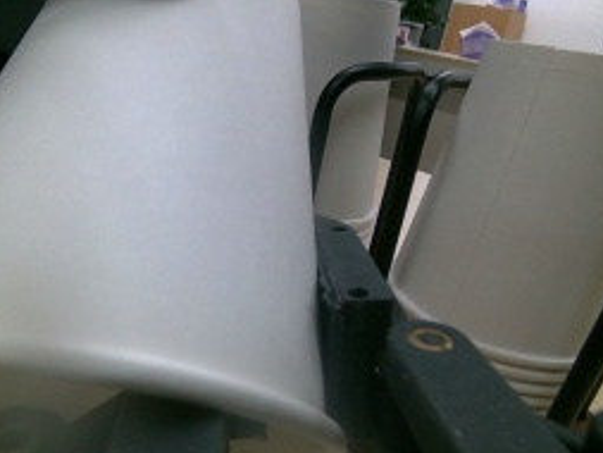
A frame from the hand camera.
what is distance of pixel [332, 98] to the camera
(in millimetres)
The depth is 185 millimetres.
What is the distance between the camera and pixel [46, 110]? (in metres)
I'd say 0.07 metres.
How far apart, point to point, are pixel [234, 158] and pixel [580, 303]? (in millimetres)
Approximately 135 millimetres.
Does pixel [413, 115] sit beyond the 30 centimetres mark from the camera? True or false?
false
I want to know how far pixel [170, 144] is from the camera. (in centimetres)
7 centimetres.
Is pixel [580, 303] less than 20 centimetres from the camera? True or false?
true
